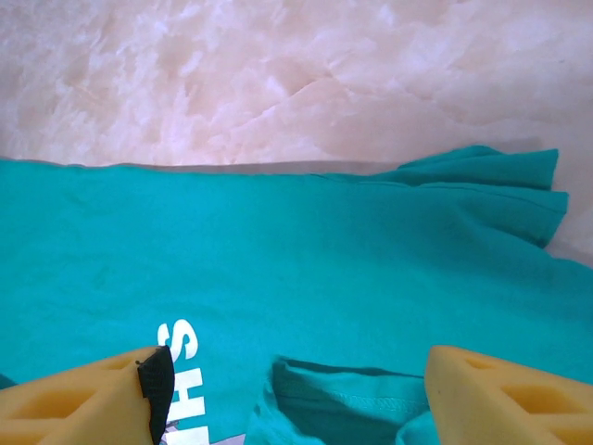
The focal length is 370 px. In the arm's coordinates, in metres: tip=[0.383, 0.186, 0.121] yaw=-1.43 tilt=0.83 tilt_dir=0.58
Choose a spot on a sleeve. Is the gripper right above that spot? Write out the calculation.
Sleeve: at (500, 185)
Where the gripper would land: (386, 347)
Error right in the image ≈ 0.063 m
Error up in the image ≈ 0.076 m
Image right, in the arm's axes = (cos(yaw), sin(yaw)) = (cos(-1.43), sin(-1.43)) = (0.140, -0.990)
Image up, in the arm's axes = (-sin(yaw), cos(yaw)) = (0.990, 0.140)
Move = error right * image right + error up * image up = 0.063 * (0.140, -0.990) + 0.076 * (0.990, 0.140) = (0.084, -0.052) m
Goal = tip + move = (0.383, 0.186) + (0.084, -0.052) = (0.467, 0.134) m
Length of the move = sqrt(0.084^2 + (-0.052)^2) = 0.099 m
Lined up (within 0.02 m)? 0.099 >= 0.02, so no
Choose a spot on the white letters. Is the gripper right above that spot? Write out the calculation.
White letters: at (191, 408)
Where the gripper would land: (386, 347)
Error right in the image ≈ -0.122 m
Error up in the image ≈ -0.036 m
Image right, in the arm's axes = (cos(yaw), sin(yaw)) = (cos(-1.43), sin(-1.43)) = (0.140, -0.990)
Image up, in the arm's axes = (-sin(yaw), cos(yaw)) = (0.990, 0.140)
Move = error right * image right + error up * image up = -0.122 * (0.140, -0.990) + (-0.036) * (0.990, 0.140) = (-0.053, 0.116) m
Goal = tip + move = (0.383, 0.186) + (-0.053, 0.116) = (0.330, 0.302) m
Length of the move = sqrt((-0.053)^2 + 0.116^2) = 0.128 m
Lined up (within 0.02 m)? 0.128 >= 0.02, so no
